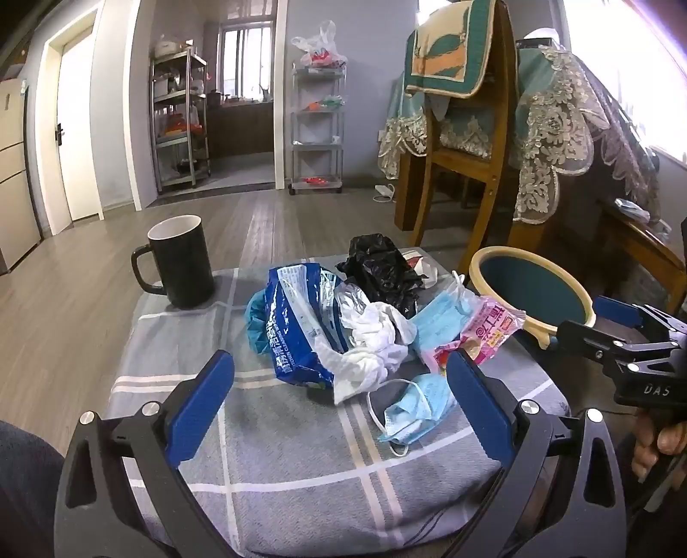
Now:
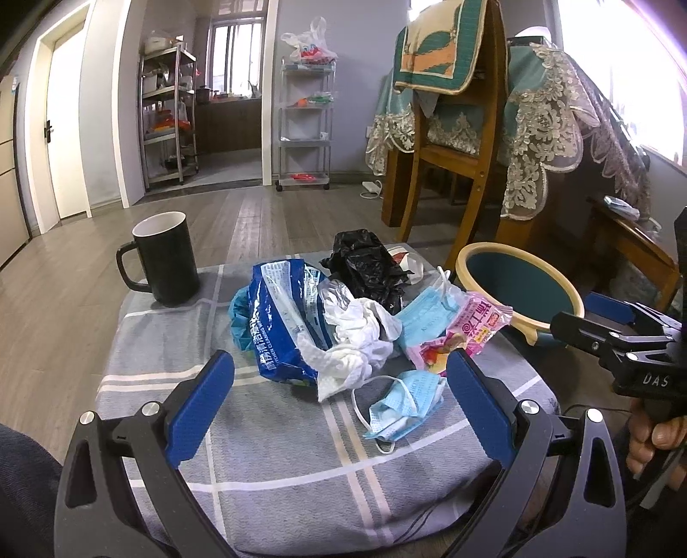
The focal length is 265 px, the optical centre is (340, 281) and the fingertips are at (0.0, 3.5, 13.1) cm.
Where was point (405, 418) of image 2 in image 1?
[419, 421]
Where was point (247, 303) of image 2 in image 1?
[263, 307]
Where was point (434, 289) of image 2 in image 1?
[448, 293]
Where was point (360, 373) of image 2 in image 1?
[376, 376]
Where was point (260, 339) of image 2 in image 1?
[277, 342]
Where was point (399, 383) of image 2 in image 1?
[414, 386]
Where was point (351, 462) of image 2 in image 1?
[365, 465]
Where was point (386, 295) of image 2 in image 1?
[400, 299]
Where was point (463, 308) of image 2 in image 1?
[477, 312]
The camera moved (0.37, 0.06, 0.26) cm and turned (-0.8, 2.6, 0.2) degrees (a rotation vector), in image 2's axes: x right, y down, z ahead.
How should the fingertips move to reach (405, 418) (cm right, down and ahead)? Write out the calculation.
Match in image 1: (419, 421)
Lens distortion: too large to triangulate
Estimated depth ≈ 19.2 cm
Right of the camera ≈ 5.3 cm
Down from the camera ≈ 11.3 cm
Offset = (right, down, depth) − fingertips = (5.3, 11.3, 19.2) − (0.0, 3.5, 13.1) = (5.3, 7.8, 6.1) cm
Between the fingers? no
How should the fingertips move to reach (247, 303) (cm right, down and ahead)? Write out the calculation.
Match in image 1: (263, 307)
Lens distortion: small
With the camera's turn undone = (263, 307) rotated by (0.8, -2.6, -0.2) degrees = (250, 304)
Parallax in x = 250 − 247 = 3 px, too small to triangulate
Estimated depth ≈ 26.7 cm
Right of the camera ≈ -9.8 cm
Down from the camera ≈ 2.3 cm
Offset = (right, down, depth) − fingertips = (-9.8, 2.3, 26.7) − (0.0, 3.5, 13.1) = (-9.8, -1.2, 13.6) cm
Between the fingers? no
